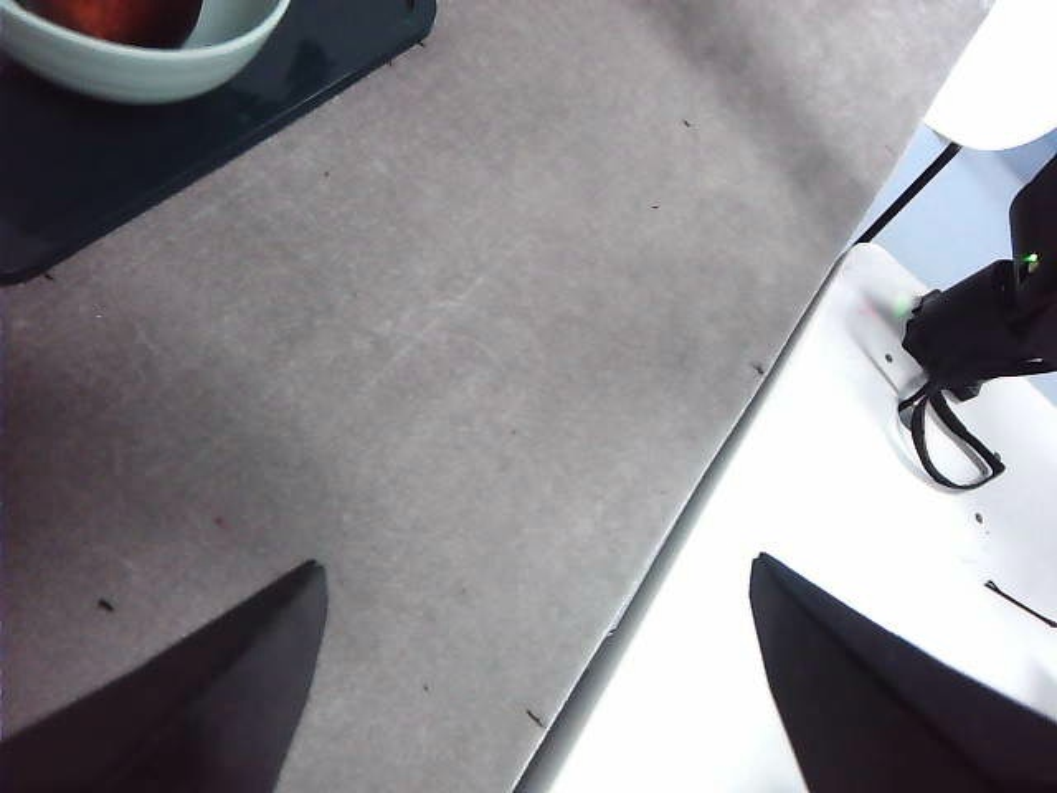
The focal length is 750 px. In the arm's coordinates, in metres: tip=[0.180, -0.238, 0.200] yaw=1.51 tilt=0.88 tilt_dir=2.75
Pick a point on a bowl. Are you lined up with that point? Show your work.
Bowl: at (134, 68)
Going straight down, the gripper lands at: (364, 686)
Gap right in the image ≈ -0.107 m
Gap up in the image ≈ 0.184 m
Image right, in the arm's axes = (cos(yaw), sin(yaw)) = (cos(1.51), sin(1.51)) = (0.061, 0.998)
Image up, in the arm's axes = (-sin(yaw), cos(yaw)) = (-0.998, 0.061)
Move = gap right × image right + gap up × image up = -0.107 × (0.061, 0.998) + 0.184 × (-0.998, 0.061) = (-0.190, -0.096) m
Goal = tip + move = (0.180, -0.238) + (-0.190, -0.096) = (-0.010, -0.334) m
Distance to move = √((-0.190)² + (-0.096)²) = 0.213 m
Lined up (within 0.02 m)? 0.213 ≥ 0.02, so no
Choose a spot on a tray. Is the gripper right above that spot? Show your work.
Tray: at (99, 166)
Going straight down, the gripper lands at: (364, 686)
Gap right in the image ≈ -0.123 m
Gap up in the image ≈ 0.185 m
Image right, in the arm's axes = (cos(yaw), sin(yaw)) = (cos(1.51), sin(1.51)) = (0.061, 0.998)
Image up, in the arm's axes = (-sin(yaw), cos(yaw)) = (-0.998, 0.061)
Move = gap right × image right + gap up × image up = -0.123 × (0.061, 0.998) + 0.185 × (-0.998, 0.061) = (-0.192, -0.111) m
Goal = tip + move = (0.180, -0.238) + (-0.192, -0.111) = (-0.012, -0.349) m
Distance to move = √((-0.192)² + (-0.111)²) = 0.222 m
Lined up (within 0.02 m)? 0.222 ≥ 0.02, so no
